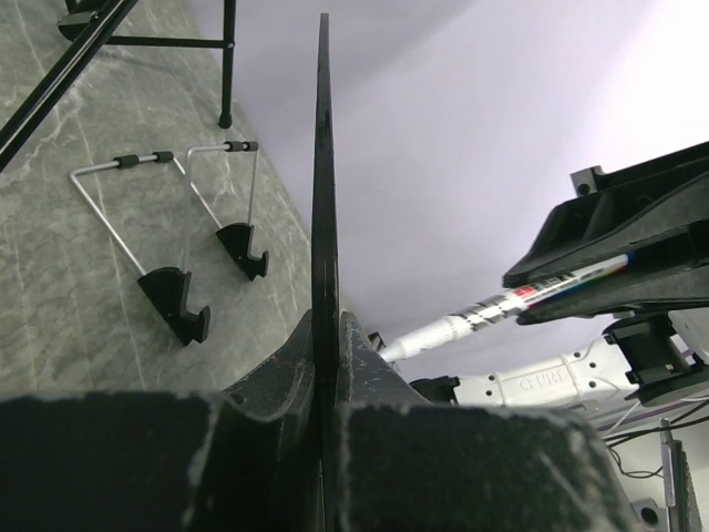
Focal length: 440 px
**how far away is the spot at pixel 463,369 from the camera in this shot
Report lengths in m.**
Roughly 0.817 m from the viewpoint.

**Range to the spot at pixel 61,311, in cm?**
That's 29.3 cm.

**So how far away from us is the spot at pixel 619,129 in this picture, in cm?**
66.9 cm from the camera.

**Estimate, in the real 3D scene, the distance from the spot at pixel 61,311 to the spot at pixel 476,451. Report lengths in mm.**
Around 333 mm.

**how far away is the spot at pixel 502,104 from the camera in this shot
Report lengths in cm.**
69.4 cm from the camera.

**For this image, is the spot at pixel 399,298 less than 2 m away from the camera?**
yes

